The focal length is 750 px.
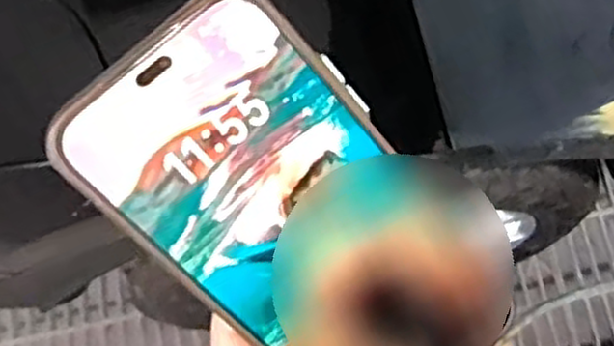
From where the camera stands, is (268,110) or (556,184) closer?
(268,110)

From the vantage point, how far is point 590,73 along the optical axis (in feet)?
1.92

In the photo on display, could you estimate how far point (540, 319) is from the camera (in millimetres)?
1379

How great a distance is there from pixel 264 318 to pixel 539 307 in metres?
1.24

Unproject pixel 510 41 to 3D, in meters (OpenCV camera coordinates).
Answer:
(0.156, -0.101, 0.558)

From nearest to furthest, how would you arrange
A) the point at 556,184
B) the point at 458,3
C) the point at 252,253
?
1. the point at 252,253
2. the point at 458,3
3. the point at 556,184

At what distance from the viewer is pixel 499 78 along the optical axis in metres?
0.58

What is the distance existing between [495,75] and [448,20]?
0.07m

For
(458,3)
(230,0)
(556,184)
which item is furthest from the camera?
(556,184)

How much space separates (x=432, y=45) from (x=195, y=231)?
1.171 ft

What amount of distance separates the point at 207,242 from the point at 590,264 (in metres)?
1.32

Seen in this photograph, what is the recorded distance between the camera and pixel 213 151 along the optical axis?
236 millimetres

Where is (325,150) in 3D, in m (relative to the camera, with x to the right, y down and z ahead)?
(0.006, -0.007, 0.243)

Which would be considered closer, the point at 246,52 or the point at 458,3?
the point at 246,52

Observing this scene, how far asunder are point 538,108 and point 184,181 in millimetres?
450

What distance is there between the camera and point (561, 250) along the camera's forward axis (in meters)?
1.43

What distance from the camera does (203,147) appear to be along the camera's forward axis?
0.23 meters

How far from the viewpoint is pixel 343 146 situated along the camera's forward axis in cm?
24.4

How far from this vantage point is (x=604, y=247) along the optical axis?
1.42 m

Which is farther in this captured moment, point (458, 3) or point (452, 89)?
point (452, 89)

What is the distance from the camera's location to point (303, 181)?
245 mm

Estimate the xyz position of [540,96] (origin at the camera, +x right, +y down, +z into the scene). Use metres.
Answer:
(0.195, -0.064, 0.606)

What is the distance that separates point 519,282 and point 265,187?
1.28 m
